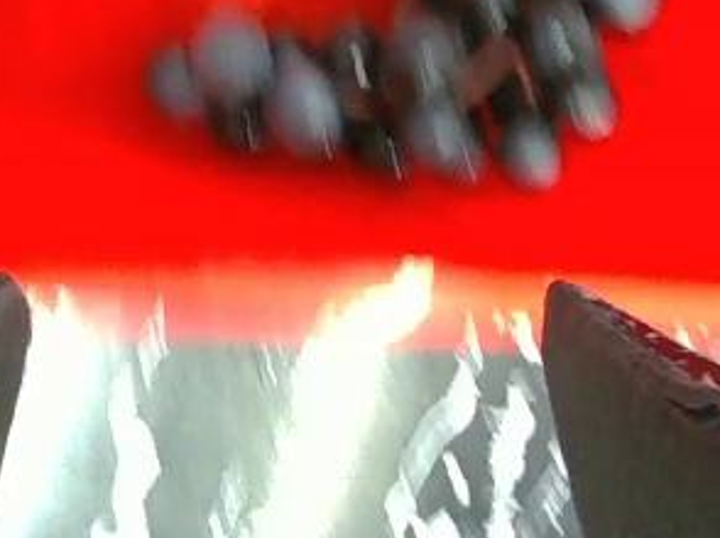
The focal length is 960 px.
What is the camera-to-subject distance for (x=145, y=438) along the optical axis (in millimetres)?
266

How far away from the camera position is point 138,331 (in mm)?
255

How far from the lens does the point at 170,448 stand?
0.27 meters

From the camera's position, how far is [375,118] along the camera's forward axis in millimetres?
226

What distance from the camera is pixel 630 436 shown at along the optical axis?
0.12m

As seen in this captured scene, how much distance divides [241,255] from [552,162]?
88mm

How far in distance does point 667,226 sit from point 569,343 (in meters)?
0.13

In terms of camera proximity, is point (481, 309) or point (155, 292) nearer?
point (155, 292)

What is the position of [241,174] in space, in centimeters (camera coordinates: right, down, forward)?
(-2.9, -2.3, 23.2)

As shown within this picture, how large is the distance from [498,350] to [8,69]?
17.7 centimetres

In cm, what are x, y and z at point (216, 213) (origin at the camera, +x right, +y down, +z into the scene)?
(-3.2, -1.2, 21.0)

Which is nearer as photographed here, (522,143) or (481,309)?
(481,309)

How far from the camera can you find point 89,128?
228 millimetres

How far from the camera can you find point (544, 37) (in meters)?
0.23

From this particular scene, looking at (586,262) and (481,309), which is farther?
(586,262)

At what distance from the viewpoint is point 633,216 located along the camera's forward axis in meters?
0.26

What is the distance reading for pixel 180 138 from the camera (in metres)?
0.23

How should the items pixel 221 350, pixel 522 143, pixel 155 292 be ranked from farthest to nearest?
pixel 221 350 > pixel 522 143 > pixel 155 292

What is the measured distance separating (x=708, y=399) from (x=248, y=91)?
141 millimetres

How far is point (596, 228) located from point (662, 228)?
1.7 centimetres

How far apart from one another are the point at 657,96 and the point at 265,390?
0.14 m

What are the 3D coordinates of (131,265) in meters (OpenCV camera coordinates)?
(-0.042, -0.001, 0.175)

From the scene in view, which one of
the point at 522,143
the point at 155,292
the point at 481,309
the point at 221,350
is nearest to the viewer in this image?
the point at 155,292
